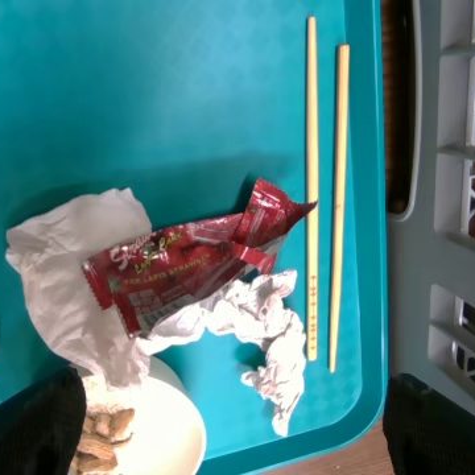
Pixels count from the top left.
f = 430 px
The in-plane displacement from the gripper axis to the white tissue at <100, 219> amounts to 8.1 cm to the left and 3.1 cm down.
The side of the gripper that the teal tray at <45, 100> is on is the left.
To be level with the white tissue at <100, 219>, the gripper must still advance 16.5 cm.
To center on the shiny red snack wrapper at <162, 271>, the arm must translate left.
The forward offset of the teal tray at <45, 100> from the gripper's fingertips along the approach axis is 18.0 cm.
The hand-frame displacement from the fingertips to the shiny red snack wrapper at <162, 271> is 4.3 cm to the left, 5.7 cm down and 14.8 cm forward.
